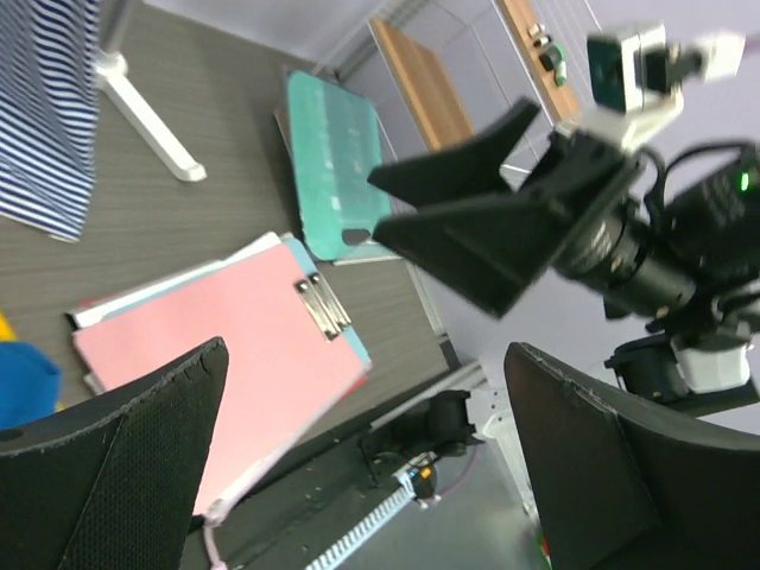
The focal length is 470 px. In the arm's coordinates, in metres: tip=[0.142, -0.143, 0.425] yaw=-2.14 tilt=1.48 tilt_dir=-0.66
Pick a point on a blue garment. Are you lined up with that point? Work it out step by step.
Blue garment: at (30, 377)
Going straight down, the gripper lands at: (42, 497)
Offset right in the picture ≈ -0.051 m
Offset up in the picture ≈ 0.072 m
Picture right, in the arm's axes = (cos(yaw), sin(yaw)) = (cos(-2.14), sin(-2.14)) = (-0.539, -0.842)
Picture up, in the arm's axes = (-sin(yaw), cos(yaw)) = (0.842, -0.539)
Move = offset right * picture right + offset up * picture up = -0.051 * (-0.539, -0.842) + 0.072 * (0.842, -0.539) = (0.088, 0.004) m
Goal = tip + move = (0.142, -0.143) + (0.088, 0.004) = (0.230, -0.139) m
Distance to move = sqrt(0.088^2 + 0.004^2) = 0.088 m
Lined up (within 0.02 m)? 0.088 >= 0.02, so no
